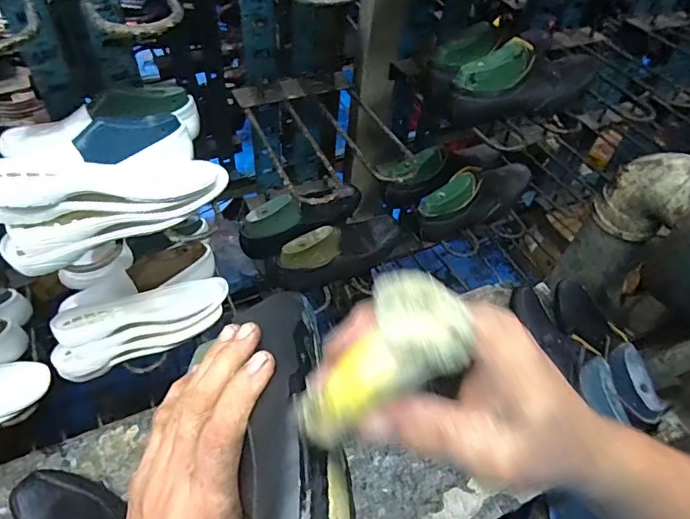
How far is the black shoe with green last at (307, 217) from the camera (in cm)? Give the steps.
Edge pixels: (240, 246), (355, 188)
Actual size ≈ 24.2 cm
Size in pixels = √((355 − 240)² + (246 − 188)²) = 129 px
Focal length ≈ 490 px
Depth = focal length × actual size / size in pixels = 490 × 24.2 / 129 = 91.9 cm
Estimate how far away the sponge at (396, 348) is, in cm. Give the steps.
Edge pixels: (294, 414), (469, 310)
Actual size ≈ 8.9 cm
Size in pixels = √((469 − 294)² + (414 − 310)²) = 204 px
Depth = focal length × actual size / size in pixels = 490 × 8.9 / 204 = 21.4 cm
